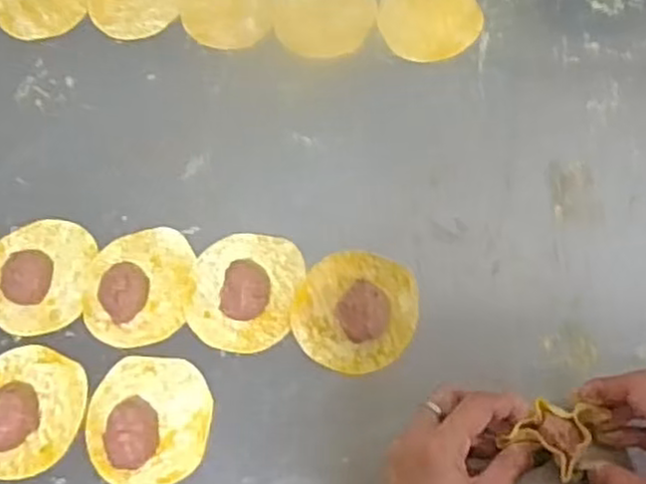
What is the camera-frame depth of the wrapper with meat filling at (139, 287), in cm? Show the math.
Edge pixels: (138, 231), (138, 348)
Physical size parallel to the image plane ≈ 8.1 cm
Size in the image = 348 - 231 = 117 px
Focal length ≈ 730 px
Depth = focal length * physical size / size in the image = 730 * 8.1 / 117 = 50.5 cm
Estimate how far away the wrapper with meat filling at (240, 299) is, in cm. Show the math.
Edge pixels: (245, 233), (245, 354)
Physical size parallel to the image plane ≈ 8.3 cm
Size in the image = 354 - 233 = 121 px
Depth = focal length * physical size / size in the image = 730 * 8.3 / 121 = 50.1 cm
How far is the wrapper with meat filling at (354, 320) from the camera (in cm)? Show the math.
Edge pixels: (290, 313), (419, 312)
Physical size parallel to the image plane ≈ 8.7 cm
Size in the image = sqrt((419 - 290)^2 + (313 - 312)^2) = 129 px
Depth = focal length * physical size / size in the image = 730 * 8.7 / 129 = 49.2 cm
